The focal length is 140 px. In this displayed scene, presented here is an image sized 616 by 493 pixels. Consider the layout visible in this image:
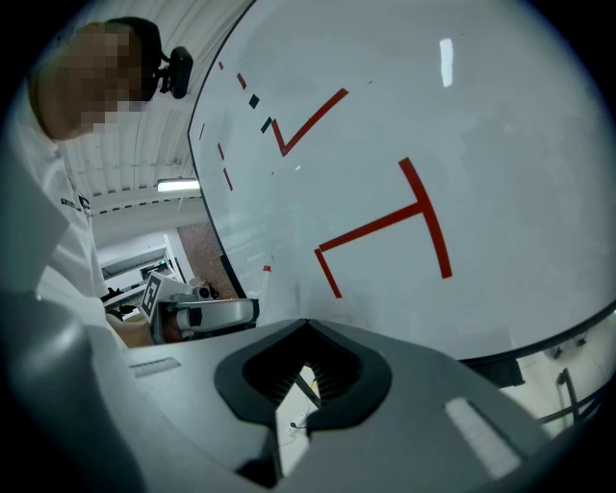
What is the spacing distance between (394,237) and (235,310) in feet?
0.599

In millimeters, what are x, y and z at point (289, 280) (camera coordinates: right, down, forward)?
(-38, 65, 270)

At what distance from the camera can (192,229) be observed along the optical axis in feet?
13.907

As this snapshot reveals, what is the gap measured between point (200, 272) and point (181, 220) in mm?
3149

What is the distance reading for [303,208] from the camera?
0.195 meters

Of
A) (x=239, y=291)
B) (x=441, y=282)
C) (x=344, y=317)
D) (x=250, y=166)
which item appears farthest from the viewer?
(x=239, y=291)

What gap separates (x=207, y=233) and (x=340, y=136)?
17.595 ft

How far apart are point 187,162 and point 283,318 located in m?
2.749

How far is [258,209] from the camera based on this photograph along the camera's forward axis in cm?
25.8

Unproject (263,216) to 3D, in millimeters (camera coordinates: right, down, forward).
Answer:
(-84, -55, 255)

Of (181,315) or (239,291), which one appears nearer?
(181,315)

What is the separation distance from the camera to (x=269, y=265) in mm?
294

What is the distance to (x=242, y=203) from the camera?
0.288 m

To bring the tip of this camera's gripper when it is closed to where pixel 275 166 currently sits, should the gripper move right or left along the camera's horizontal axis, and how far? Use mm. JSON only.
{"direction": "left", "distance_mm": 44}

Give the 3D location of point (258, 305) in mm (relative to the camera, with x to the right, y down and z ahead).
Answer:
(-53, 62, 140)

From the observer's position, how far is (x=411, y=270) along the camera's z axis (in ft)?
0.443

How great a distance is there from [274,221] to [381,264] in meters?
0.176

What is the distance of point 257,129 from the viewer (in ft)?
0.649

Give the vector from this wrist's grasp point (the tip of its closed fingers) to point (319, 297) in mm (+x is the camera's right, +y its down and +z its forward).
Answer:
(23, 31, 127)

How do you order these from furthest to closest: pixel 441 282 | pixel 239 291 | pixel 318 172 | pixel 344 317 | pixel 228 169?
1. pixel 239 291
2. pixel 228 169
3. pixel 344 317
4. pixel 318 172
5. pixel 441 282

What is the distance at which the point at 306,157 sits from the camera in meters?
0.166

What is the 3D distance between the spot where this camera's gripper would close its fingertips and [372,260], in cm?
10.3

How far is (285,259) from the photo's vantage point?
0.838 ft

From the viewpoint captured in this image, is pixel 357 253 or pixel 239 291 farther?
pixel 239 291

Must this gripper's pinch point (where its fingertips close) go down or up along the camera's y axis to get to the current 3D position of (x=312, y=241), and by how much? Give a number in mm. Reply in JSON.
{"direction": "up", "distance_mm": 60}

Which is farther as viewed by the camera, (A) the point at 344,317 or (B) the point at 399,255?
(A) the point at 344,317

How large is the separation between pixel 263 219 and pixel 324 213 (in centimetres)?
13.2
